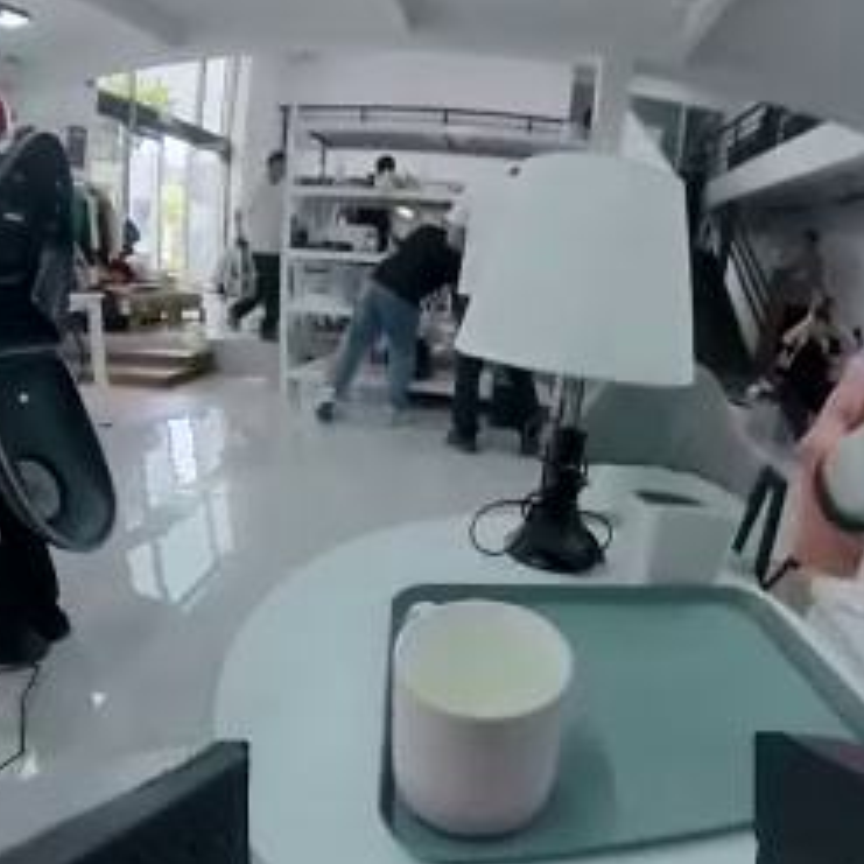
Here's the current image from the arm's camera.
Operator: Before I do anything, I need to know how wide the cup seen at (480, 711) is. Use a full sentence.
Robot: The cup seen at (480, 711) is approximately 3 inches in width.
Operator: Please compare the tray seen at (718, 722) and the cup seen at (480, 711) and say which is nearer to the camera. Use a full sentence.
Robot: Comparing how far the tray seen at (718, 722) and the cup seen at (480, 711) are from the camera, the nearer is the cup.
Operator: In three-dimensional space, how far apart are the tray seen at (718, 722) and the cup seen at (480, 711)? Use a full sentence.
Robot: The direct distance between the tray seen at (718, 722) and the cup seen at (480, 711) works out to 8 inches.
